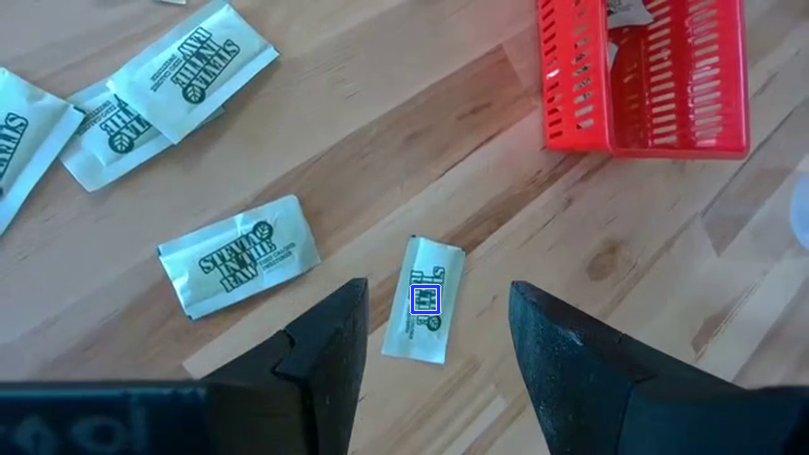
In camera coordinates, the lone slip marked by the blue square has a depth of 218 millimeters.
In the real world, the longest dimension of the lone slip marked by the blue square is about 64 millimeters.
